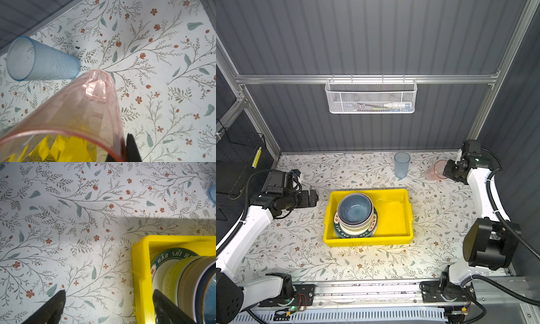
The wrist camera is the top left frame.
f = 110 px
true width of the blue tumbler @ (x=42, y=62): 7.3 cm
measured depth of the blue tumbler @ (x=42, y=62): 22.4 cm
